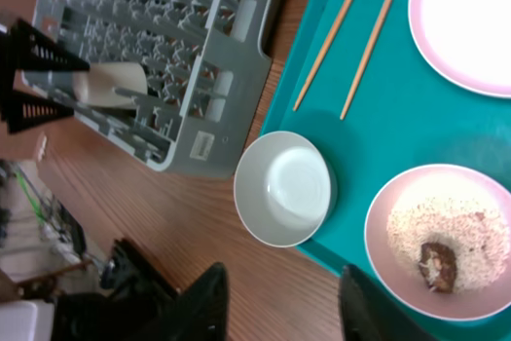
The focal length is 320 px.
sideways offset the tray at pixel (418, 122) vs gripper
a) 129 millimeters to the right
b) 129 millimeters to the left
a
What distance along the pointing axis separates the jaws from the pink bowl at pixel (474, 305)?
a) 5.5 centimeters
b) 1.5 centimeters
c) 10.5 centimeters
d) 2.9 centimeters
c
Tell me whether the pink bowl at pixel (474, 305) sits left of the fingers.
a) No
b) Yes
a
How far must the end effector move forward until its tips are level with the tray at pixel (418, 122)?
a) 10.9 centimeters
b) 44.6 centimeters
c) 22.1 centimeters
c
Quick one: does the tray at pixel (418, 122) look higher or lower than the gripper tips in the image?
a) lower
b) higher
b
